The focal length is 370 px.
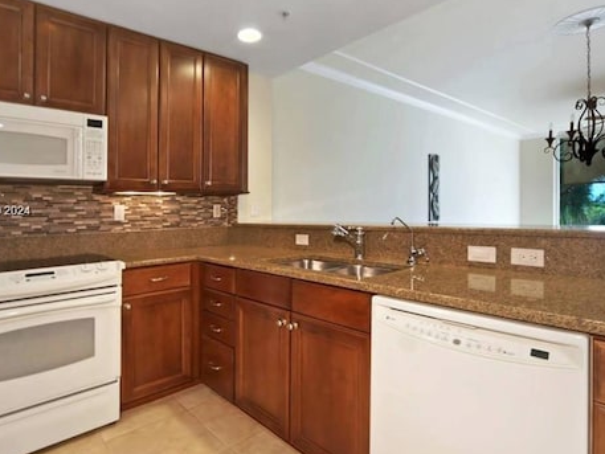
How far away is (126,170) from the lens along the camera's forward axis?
7.43 feet

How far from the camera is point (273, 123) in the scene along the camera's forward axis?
3332mm

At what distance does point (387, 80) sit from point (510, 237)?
9.68 ft

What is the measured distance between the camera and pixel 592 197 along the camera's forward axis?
7.13 metres

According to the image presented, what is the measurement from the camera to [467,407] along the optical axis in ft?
3.91

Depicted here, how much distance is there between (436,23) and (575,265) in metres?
2.14

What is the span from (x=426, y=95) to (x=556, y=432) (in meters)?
4.51

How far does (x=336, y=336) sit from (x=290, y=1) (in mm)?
1769

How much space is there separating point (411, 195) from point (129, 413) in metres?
4.04

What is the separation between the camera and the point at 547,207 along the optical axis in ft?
25.5

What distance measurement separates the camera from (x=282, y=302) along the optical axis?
1825 mm

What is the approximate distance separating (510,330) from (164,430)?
70.3 inches

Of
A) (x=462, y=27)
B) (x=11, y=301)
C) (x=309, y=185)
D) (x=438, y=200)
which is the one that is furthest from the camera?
(x=438, y=200)

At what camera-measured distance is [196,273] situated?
93.3 inches

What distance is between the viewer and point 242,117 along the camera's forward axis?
9.61 ft

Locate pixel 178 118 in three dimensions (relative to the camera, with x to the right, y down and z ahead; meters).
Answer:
(-0.89, -0.77, 2.52)

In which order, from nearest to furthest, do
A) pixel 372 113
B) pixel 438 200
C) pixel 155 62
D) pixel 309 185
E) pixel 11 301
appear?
1. pixel 11 301
2. pixel 155 62
3. pixel 309 185
4. pixel 372 113
5. pixel 438 200

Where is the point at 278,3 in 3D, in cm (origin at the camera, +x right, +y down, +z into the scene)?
(-14, -125, 199)

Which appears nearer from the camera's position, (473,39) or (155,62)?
(155,62)

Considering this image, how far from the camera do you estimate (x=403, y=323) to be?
4.38ft

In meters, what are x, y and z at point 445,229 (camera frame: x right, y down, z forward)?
(0.73, 0.01, 1.93)

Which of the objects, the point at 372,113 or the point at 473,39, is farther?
the point at 372,113
